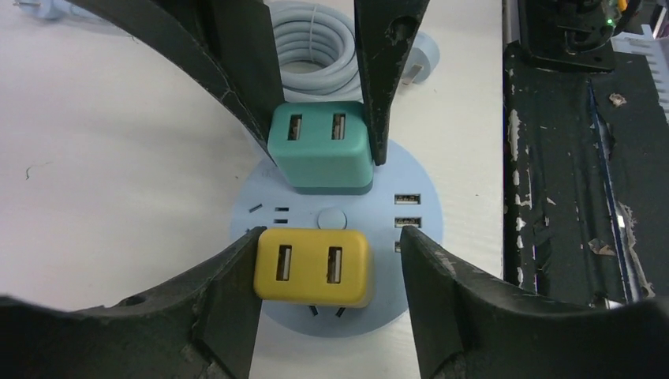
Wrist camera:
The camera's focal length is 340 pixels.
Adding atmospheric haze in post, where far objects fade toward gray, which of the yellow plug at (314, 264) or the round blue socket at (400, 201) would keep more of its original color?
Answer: the yellow plug
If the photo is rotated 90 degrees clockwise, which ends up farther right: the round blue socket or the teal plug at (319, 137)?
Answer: the teal plug
